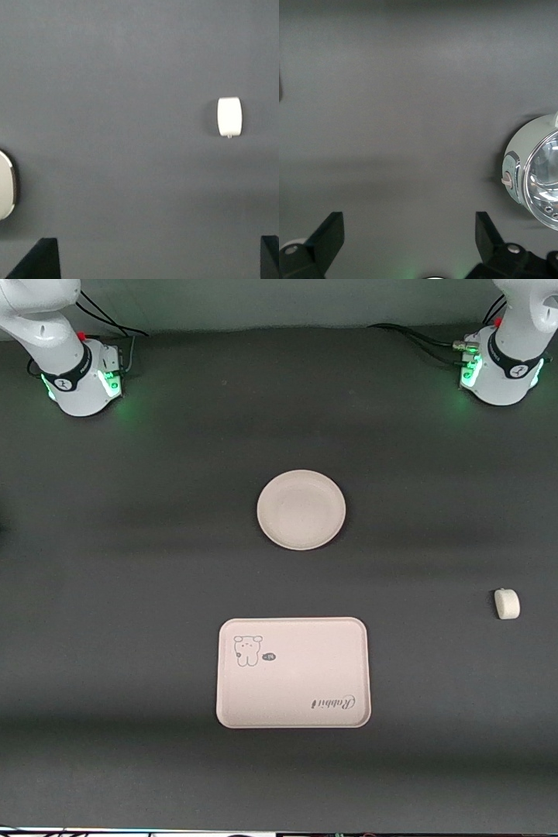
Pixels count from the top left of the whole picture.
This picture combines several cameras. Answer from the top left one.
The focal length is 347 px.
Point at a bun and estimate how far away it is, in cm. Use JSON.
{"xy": [228, 118], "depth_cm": 55.6}
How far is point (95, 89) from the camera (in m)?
0.587
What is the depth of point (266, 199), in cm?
61.0
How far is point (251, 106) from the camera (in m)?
0.584
